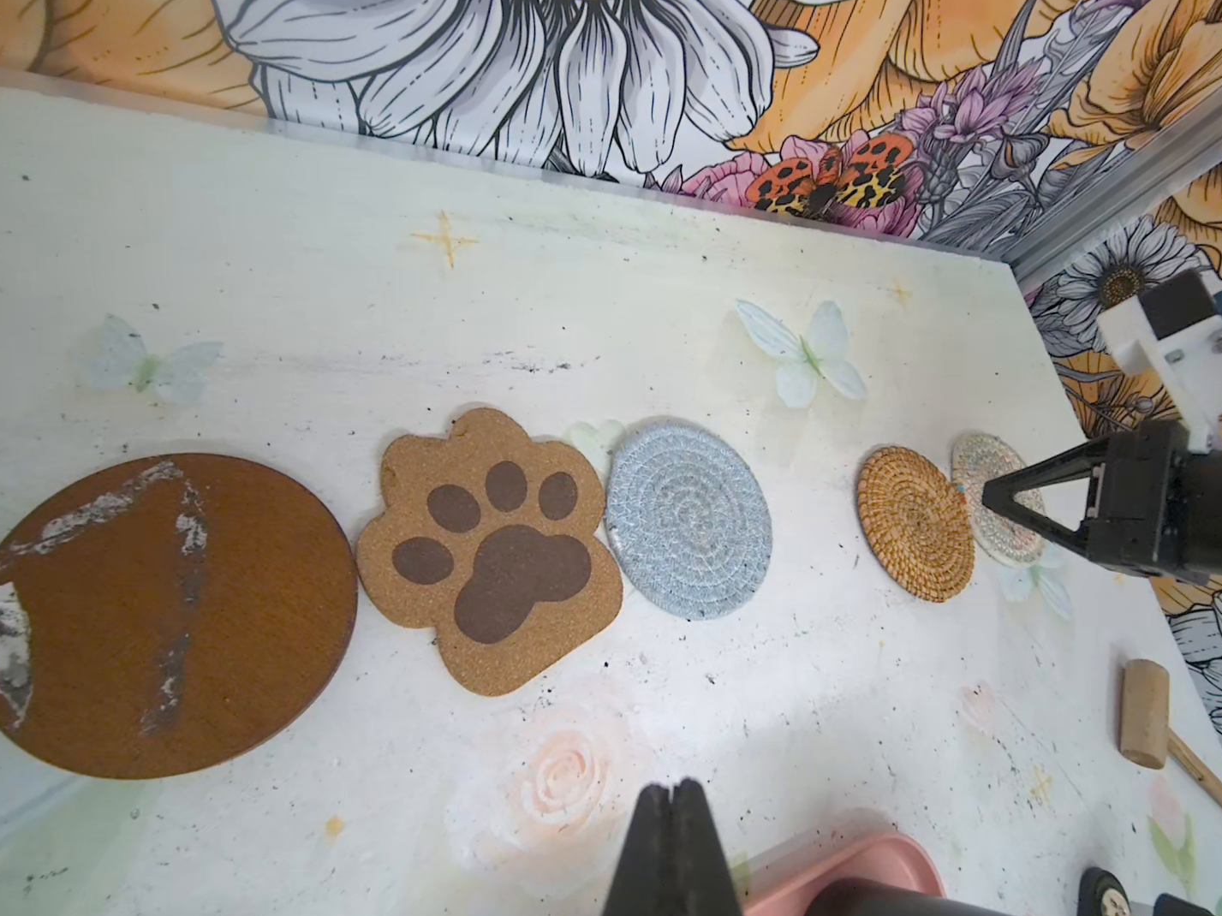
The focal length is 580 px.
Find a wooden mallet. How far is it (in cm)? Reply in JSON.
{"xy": [1147, 740], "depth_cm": 42.1}
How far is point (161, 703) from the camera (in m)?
0.198
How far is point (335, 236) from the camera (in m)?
0.293
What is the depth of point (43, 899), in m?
0.179
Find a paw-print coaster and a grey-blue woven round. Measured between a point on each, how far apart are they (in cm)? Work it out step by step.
Paw-print coaster: pixel (485, 562), depth ≈ 26.6 cm
Grey-blue woven round: pixel (690, 526), depth ≈ 32.5 cm
Difference in the image plane ≈ 9.7 cm
Depth difference = 32.5 - 26.6 = 5.9 cm
Total distance = sqrt(difference in the image plane^2 + depth difference^2) = sqrt(9.7^2 + 5.9^2) = 11.4 cm
